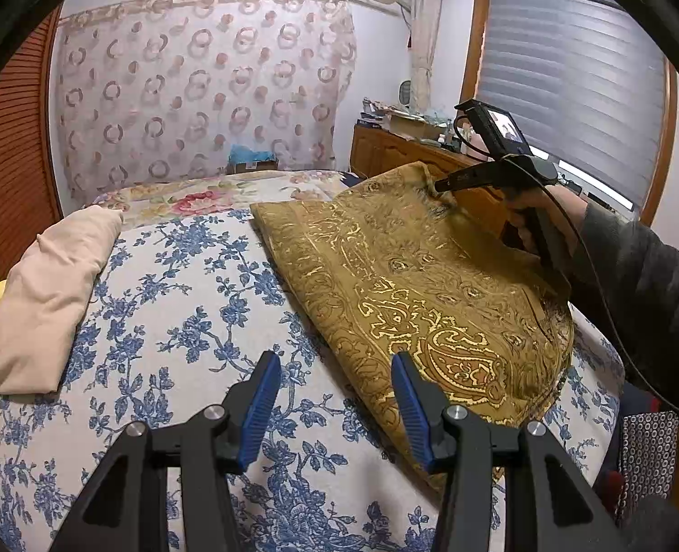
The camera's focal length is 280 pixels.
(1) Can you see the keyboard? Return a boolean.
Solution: false
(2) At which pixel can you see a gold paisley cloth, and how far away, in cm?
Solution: (413, 276), 27.5 cm
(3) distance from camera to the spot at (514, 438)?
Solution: 6.3 cm
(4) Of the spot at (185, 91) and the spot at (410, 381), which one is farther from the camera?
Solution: the spot at (185, 91)
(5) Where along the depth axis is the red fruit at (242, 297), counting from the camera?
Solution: not in the image
